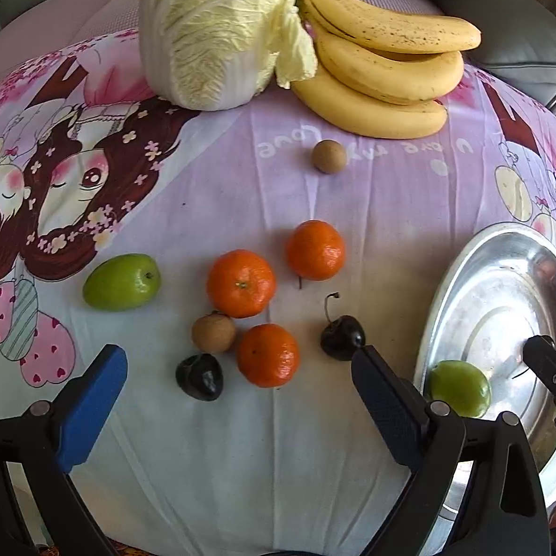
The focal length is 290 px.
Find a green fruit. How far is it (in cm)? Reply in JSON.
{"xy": [125, 281], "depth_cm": 16.6}
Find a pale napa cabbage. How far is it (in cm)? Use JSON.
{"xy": [206, 30], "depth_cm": 12.4}
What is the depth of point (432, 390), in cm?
14.5
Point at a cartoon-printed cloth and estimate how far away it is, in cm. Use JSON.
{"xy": [75, 168], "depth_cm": 22.2}
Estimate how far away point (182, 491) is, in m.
0.149
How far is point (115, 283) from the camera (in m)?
0.166
